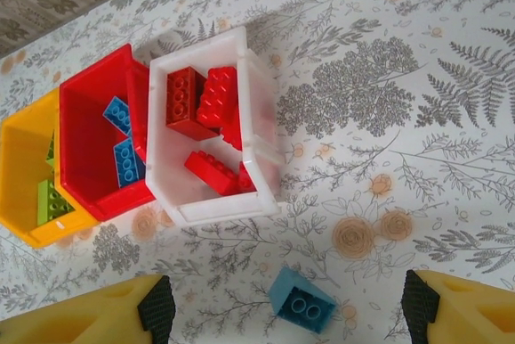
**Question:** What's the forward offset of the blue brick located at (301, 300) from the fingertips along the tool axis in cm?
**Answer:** Depth-wise, along the approach, the blue brick located at (301, 300) lies in front of the fingers by 15.0 centimetres.

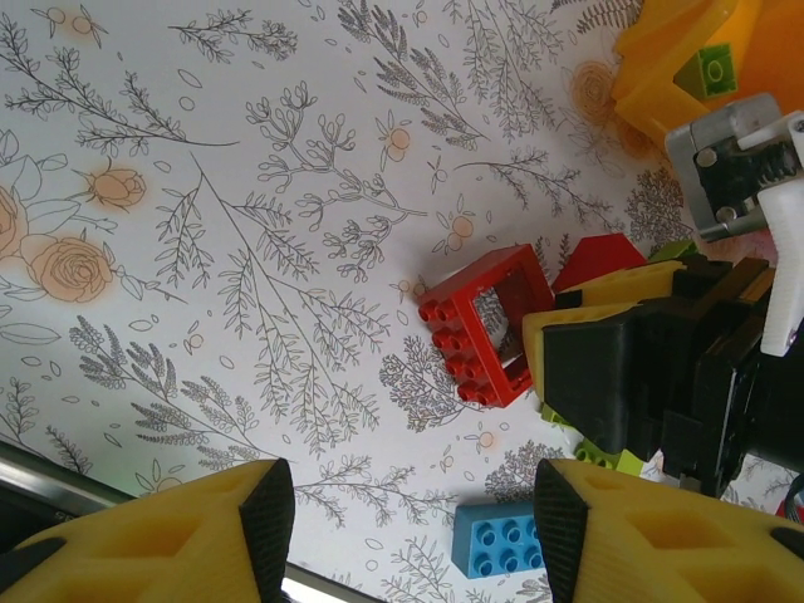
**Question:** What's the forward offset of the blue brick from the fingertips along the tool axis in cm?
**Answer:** Depth-wise, along the approach, the blue brick lies in front of the fingers by 11.2 centimetres.

